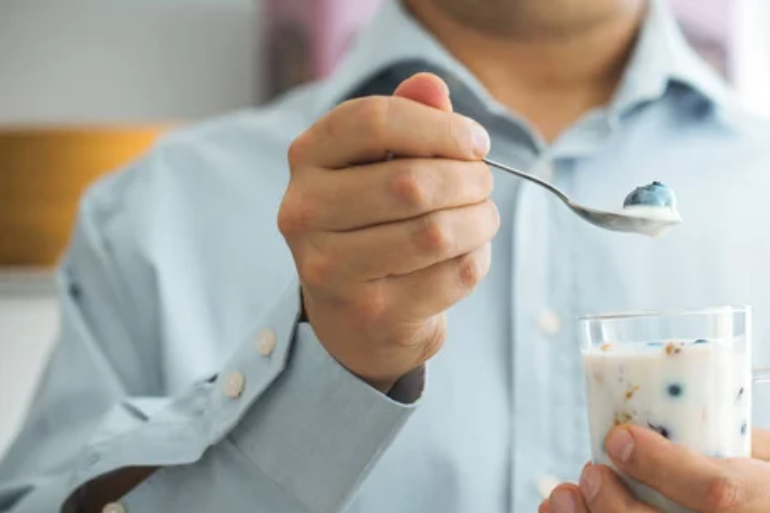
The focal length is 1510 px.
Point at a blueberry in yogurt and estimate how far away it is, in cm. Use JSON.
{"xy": [653, 202], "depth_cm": 60.3}
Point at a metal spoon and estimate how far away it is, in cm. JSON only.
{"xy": [601, 216], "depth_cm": 60.7}
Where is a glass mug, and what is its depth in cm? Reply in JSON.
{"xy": [680, 386], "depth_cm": 58.0}
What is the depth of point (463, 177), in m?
0.547
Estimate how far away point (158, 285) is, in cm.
77.6
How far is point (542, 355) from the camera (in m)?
0.759
